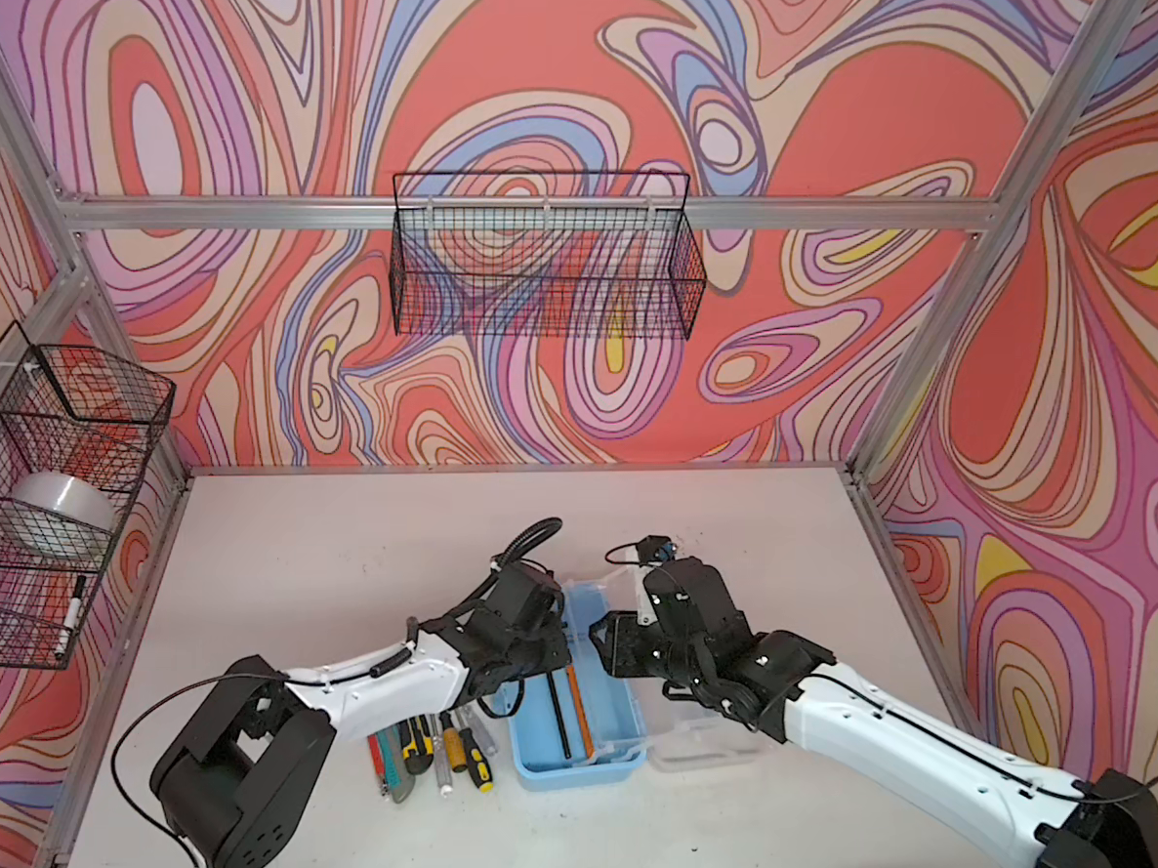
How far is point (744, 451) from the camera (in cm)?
127.2
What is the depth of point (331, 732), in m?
0.481
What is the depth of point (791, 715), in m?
0.560
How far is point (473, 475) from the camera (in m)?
1.268
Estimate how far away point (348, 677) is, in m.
0.546
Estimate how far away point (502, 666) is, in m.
0.685
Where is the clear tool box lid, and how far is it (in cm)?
(693, 733), 81.5 cm
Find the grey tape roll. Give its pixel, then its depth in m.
(71, 513), 0.732 m
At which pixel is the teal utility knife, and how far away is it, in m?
(398, 775), 0.878 m
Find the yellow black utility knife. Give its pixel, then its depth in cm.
(418, 756), 88.9 cm
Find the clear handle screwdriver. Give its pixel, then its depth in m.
(478, 729), 0.918 m
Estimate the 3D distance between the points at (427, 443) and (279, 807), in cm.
83.9
